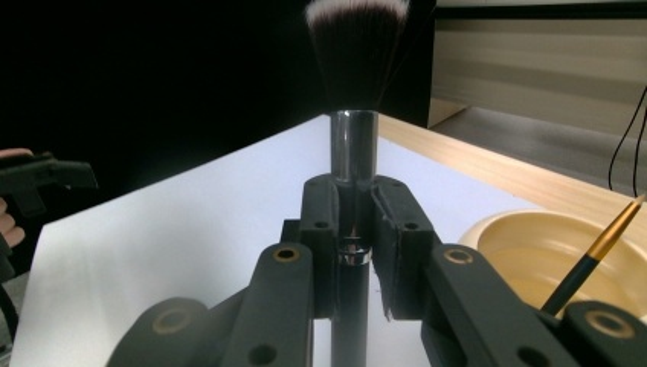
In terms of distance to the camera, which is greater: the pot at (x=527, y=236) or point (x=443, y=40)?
point (x=443, y=40)
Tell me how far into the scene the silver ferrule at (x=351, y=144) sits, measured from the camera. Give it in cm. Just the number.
8.3
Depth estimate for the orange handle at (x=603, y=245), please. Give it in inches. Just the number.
7.0
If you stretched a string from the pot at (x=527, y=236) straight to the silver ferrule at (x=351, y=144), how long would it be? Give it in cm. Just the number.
18.4
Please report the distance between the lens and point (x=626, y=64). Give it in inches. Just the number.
42.6
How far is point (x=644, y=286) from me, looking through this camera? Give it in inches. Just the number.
6.2
